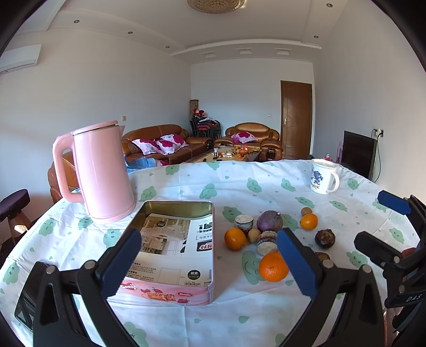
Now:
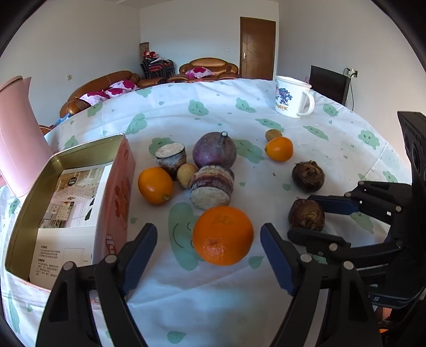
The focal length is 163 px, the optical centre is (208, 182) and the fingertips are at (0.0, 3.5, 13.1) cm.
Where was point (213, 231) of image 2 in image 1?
[272, 262]
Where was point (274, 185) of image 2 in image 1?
[303, 244]
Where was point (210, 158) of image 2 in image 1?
[268, 226]
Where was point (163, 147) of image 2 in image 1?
[239, 216]
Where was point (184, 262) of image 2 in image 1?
[251, 280]
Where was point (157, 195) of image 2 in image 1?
[237, 244]
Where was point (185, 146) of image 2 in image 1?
[253, 217]
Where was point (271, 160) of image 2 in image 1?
[303, 228]
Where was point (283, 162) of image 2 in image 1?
[310, 230]
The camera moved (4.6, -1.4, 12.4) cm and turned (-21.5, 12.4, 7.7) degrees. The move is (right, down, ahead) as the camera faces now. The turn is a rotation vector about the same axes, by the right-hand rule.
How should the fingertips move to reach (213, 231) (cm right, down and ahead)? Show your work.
Same point in image 1: (272, 262)
Lens distortion: too large to triangulate
Depth by eye ~ 10.6 cm
Right of the camera = (x - centre x) * depth / focal length = (213 - 208) * 10.6 / 163 = 0.3 cm
Down from the camera = (y - centre y) * depth / focal length = (231 - 182) * 10.6 / 163 = 3.2 cm
Offset = (right, down, depth) - fingertips = (0.3, 3.2, 10.6) - (0.0, 3.5, 13.1) = (0.3, -0.3, -2.5) cm
Would closing now pinch that exact spot? yes
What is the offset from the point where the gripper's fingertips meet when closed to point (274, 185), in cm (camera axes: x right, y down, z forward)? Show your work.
Same point in image 1: (303, 244)
Lens distortion: too large to triangulate
Depth by eye ~ 18.2 cm
Right of the camera ~ 7.8 cm
Down from the camera ~ 0.3 cm
Offset = (right, down, depth) - fingertips = (7.8, 0.3, 18.2) - (0.0, 3.5, 13.1) = (7.8, -3.2, 5.1) cm
Would closing now pinch that exact spot? no
